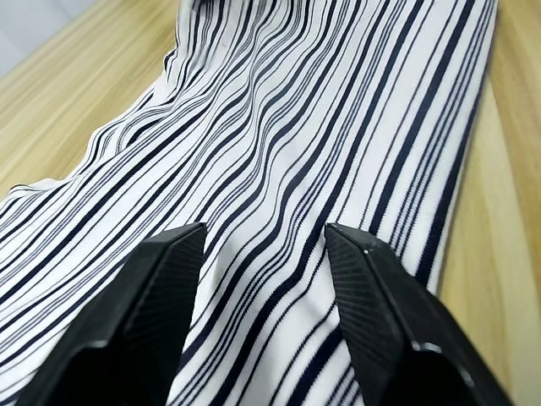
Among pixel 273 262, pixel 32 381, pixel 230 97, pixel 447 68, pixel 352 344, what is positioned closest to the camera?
pixel 32 381

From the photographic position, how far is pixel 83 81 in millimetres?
331

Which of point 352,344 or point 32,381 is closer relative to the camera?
point 32,381

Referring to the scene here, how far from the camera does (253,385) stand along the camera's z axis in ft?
0.291

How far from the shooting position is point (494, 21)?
14.8 centimetres

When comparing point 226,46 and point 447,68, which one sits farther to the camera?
point 226,46

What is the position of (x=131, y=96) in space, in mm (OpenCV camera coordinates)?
(-138, -118, 250)

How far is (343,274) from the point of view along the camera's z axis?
7.8cm

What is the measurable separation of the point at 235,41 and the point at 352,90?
129 millimetres

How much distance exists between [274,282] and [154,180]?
0.109 m

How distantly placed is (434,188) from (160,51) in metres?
0.327

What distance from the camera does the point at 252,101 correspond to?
179 mm

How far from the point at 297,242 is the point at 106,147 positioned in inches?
7.05

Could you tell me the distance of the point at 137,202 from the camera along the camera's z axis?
6.28 inches

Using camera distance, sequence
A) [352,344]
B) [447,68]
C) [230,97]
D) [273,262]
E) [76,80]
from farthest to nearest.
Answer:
1. [76,80]
2. [230,97]
3. [447,68]
4. [273,262]
5. [352,344]

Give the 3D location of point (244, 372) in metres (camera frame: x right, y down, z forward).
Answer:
(-0.010, 0.056, 0.092)

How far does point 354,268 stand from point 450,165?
7.6 centimetres

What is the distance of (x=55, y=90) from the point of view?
1.146 ft

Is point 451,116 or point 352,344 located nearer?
point 352,344

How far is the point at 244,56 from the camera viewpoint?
209 mm

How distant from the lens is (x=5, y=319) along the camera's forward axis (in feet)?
0.458

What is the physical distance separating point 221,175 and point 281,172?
35 millimetres

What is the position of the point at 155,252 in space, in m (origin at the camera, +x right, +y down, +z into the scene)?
(-0.031, 0.009, 0.067)
